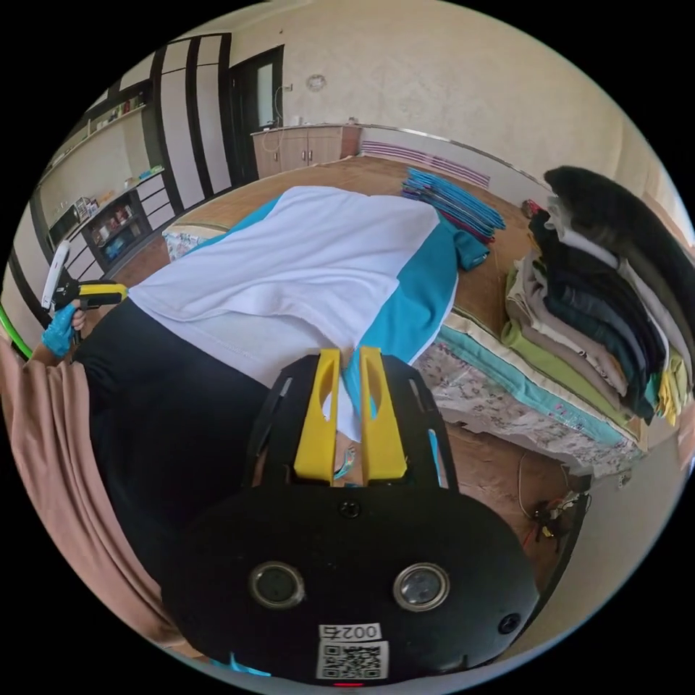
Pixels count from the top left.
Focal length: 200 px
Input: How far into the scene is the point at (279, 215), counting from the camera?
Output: approximately 43.7 cm
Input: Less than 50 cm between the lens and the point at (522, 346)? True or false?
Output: true
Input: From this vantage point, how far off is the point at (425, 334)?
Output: approximately 31.0 cm
